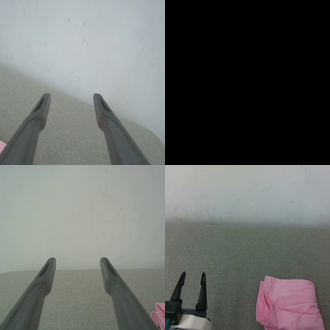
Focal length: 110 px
far object point 127,47 vs point 89,132: Point 127,47
depth diff point 40,94 - point 60,124: 7 cm
far object point 84,50 vs point 25,112: Point 84,50
point 85,8 z-depth: 38 cm
point 84,50 to point 89,132 dist: 31 cm
